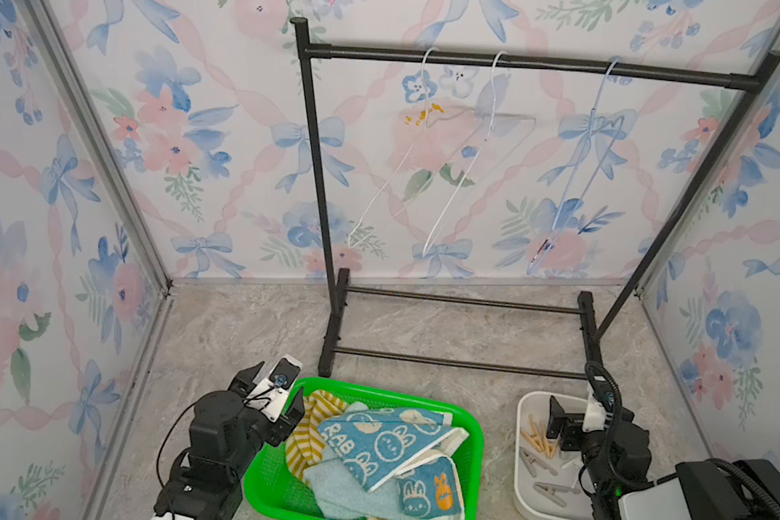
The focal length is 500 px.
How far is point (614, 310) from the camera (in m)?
1.01
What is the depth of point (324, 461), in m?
0.86
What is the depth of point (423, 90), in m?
0.92
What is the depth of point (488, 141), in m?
1.00
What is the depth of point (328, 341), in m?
1.11
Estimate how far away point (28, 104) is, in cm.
79.7
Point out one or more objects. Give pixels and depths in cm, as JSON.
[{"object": "white hanger", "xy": [492, 129], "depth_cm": 97.5}, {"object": "white wire hanger", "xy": [454, 255], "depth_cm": 121.8}, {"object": "black clothes rack", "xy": [330, 352], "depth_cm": 108.4}]
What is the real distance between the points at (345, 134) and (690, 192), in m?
0.62
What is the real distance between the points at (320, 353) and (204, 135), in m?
0.49
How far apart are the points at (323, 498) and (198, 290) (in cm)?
65.3
